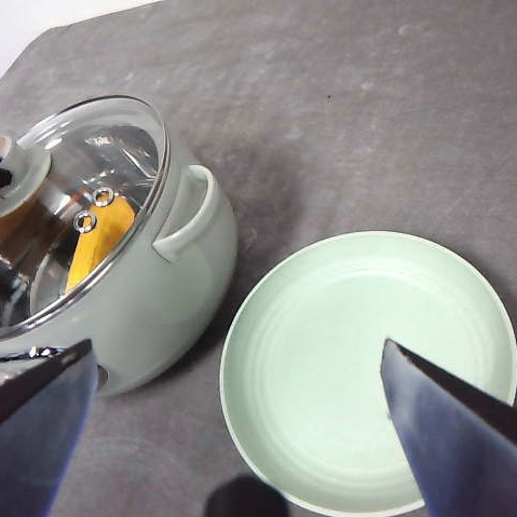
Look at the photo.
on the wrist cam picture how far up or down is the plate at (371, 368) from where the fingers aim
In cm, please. It's 12.3 centimeters down.
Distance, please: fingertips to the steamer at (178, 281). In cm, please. 23.1 centimeters from the fingertips.
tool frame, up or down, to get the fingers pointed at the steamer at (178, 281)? Shift down.
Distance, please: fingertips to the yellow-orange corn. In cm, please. It's 31.4 centimeters.
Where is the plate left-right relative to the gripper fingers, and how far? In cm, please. Probably 9.3 centimeters right.
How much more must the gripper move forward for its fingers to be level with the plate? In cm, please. Around 17.4 centimeters to go.
